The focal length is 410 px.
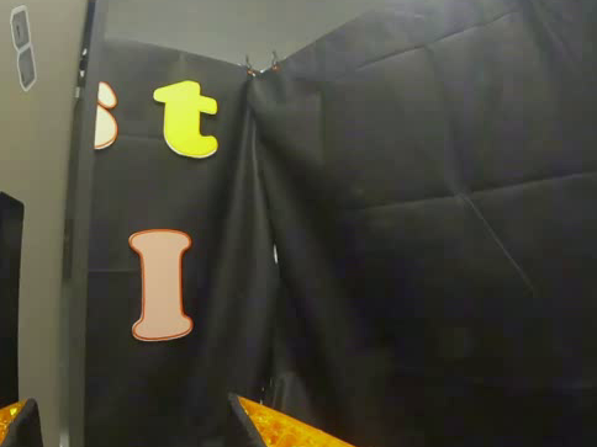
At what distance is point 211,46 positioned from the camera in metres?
1.246

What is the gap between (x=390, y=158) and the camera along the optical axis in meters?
0.831

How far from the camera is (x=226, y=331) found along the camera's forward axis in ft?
3.452

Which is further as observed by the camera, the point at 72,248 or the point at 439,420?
the point at 439,420

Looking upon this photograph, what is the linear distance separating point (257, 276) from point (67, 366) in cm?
82.2

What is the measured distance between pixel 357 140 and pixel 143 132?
1.849ft

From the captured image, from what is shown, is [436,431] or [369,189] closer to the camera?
[436,431]

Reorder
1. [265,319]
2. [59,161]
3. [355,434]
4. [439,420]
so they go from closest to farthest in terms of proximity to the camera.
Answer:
1. [59,161]
2. [439,420]
3. [355,434]
4. [265,319]

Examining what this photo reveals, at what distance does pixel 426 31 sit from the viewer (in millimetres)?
758

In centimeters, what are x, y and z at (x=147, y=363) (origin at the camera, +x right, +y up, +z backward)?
(-36.0, -41.1, -89.3)

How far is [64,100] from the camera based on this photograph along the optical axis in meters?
0.295

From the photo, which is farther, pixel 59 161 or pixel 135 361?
pixel 135 361

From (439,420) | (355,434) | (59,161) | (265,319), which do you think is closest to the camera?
(59,161)

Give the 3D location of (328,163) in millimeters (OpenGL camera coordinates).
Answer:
(81, 164, -972)

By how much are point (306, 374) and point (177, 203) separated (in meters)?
0.634

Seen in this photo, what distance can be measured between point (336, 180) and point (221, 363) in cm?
63.2

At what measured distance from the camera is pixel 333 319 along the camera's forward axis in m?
0.944

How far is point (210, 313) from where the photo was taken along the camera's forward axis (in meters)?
1.033

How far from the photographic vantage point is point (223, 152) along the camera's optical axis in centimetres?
115.9

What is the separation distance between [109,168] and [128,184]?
0.070 meters

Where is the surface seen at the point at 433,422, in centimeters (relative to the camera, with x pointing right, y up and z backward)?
(32.7, -43.2, -69.0)

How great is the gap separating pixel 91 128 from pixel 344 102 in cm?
72.3

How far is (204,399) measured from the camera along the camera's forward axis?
987 millimetres
